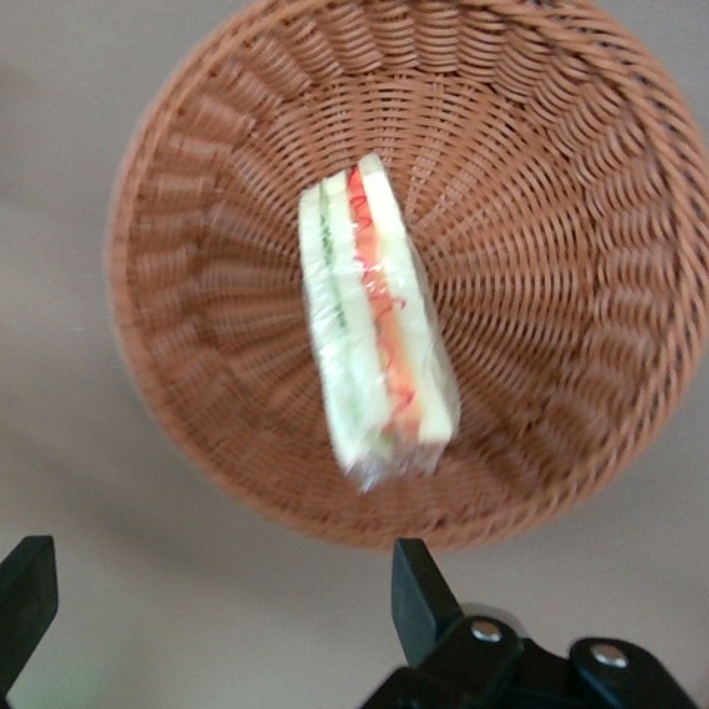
Q: remaining gripper advance to the sandwich near 375,318, in centimeters?
A: 9.1 centimetres
Q: In the wrist cam, what up/down offset separates the end effector's pointing axis from the sandwich near 375,318, in centimeters?
A: up: 5.7 centimetres
Q: Would lining up on the sandwich near 375,318 mean heading right? True or false?
A: true
